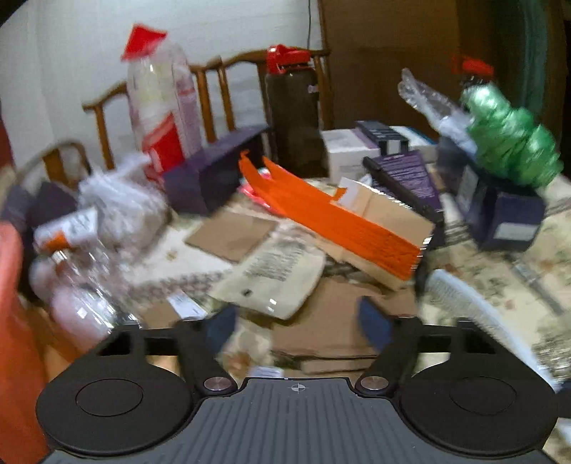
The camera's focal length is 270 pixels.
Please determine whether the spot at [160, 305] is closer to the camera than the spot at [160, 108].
Yep
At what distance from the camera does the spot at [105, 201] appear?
9.2 inches
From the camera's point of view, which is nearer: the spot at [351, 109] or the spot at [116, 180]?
The spot at [116, 180]
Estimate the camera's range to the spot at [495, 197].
6.4 inches
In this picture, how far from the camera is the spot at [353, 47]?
33.7 inches
